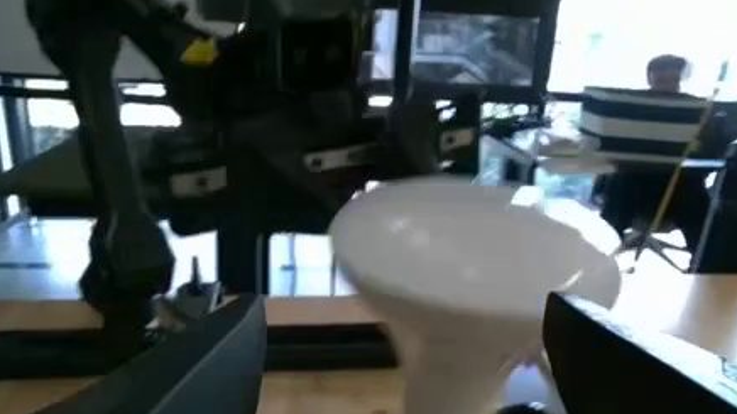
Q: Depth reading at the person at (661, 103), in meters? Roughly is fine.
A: 2.0 m.
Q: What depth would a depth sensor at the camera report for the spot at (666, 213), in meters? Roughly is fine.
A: 2.3 m.
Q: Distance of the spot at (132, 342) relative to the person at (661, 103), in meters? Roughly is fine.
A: 2.0 m.
